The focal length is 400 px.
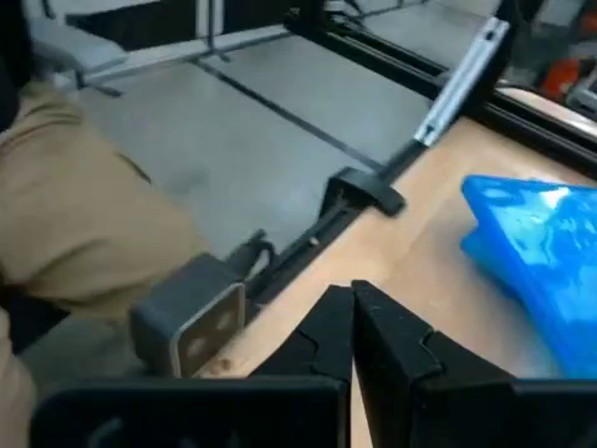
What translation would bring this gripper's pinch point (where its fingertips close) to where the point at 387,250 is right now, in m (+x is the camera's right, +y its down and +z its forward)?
(0.050, 0.000, 0.181)

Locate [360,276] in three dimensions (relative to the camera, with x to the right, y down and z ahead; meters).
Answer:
(0.041, 0.035, 0.267)

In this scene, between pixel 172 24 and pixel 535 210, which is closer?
pixel 535 210

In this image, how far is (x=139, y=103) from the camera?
6.373 ft

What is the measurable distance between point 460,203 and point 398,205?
6.8 cm

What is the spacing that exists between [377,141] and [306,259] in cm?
193.8

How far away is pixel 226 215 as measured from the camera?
4.937 ft

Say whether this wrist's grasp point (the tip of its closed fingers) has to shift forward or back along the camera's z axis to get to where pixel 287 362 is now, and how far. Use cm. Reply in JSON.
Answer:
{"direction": "back", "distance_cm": 4.6}

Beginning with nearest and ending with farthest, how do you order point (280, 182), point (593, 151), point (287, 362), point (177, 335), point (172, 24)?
1. point (287, 362)
2. point (177, 335)
3. point (593, 151)
4. point (280, 182)
5. point (172, 24)

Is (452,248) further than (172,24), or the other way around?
(172,24)

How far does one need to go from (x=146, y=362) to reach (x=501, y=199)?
25.9cm

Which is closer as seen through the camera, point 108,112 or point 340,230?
point 340,230

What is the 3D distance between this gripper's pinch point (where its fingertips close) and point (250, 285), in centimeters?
14.6

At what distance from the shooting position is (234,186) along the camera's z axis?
5.357ft

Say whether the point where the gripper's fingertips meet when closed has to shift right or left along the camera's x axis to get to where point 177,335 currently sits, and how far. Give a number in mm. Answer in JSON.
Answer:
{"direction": "left", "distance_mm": 62}

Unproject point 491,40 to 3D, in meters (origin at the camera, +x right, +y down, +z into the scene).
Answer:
(0.202, -0.192, 0.412)

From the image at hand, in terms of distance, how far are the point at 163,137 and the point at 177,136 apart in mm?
58

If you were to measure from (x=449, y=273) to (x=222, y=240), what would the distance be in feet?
3.879

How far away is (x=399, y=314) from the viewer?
0.082 m

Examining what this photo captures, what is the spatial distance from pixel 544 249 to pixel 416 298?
9.3 cm

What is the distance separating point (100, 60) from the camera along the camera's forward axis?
0.719 metres

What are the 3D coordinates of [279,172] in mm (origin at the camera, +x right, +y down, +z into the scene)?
(-82, -224, 1759)

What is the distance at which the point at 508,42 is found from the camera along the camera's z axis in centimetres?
42.1

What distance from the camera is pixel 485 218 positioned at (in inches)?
11.23

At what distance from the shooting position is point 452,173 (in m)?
0.384

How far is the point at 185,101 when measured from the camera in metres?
2.046

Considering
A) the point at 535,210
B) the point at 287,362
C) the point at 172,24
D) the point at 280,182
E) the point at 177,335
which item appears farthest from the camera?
the point at 172,24
